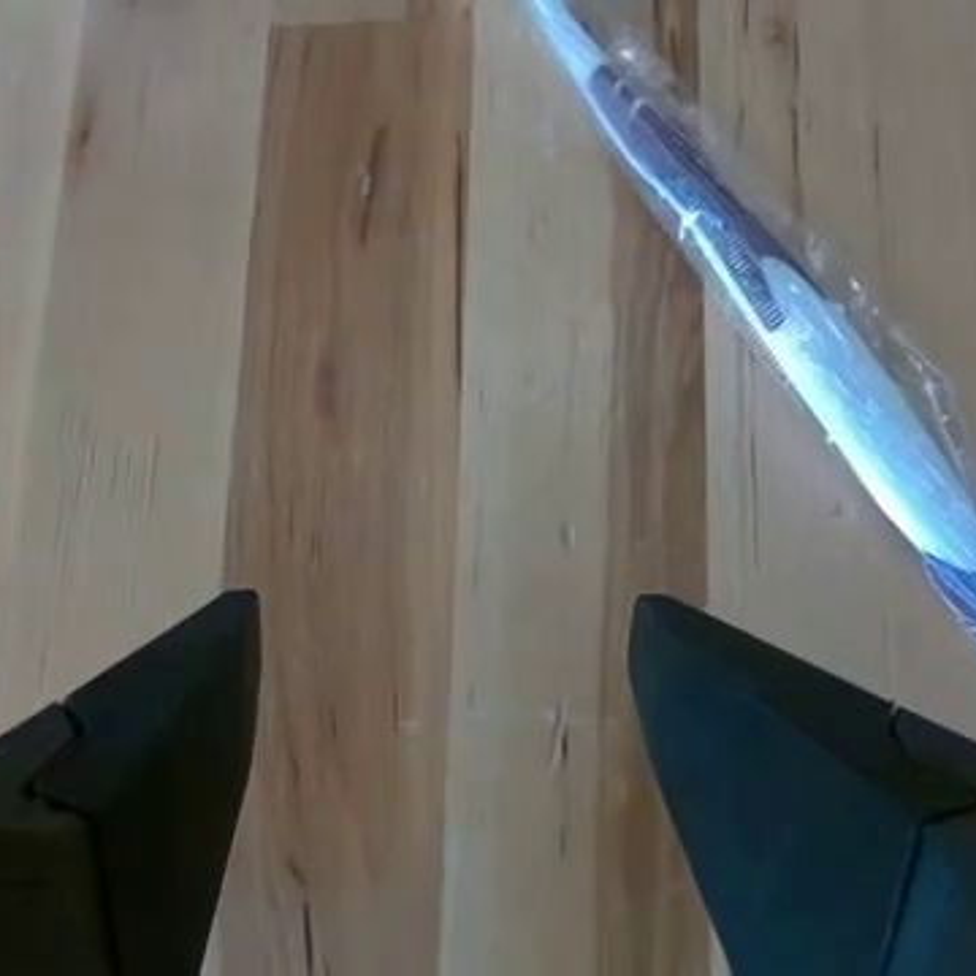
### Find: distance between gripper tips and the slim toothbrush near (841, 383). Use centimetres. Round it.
9

